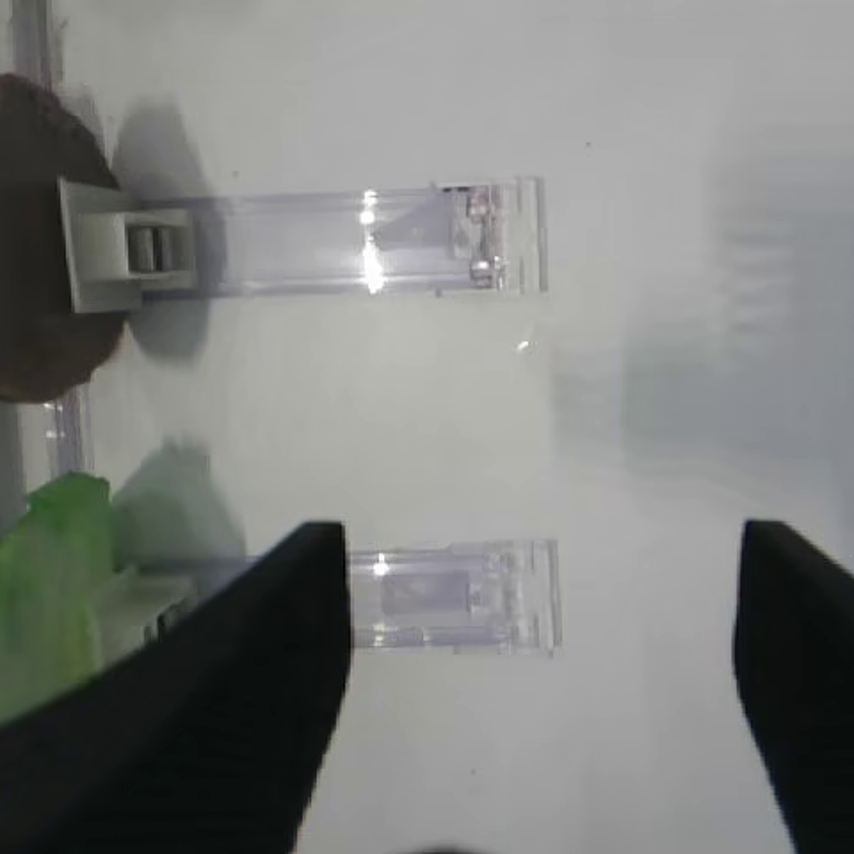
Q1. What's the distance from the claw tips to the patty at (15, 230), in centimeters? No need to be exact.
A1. 19

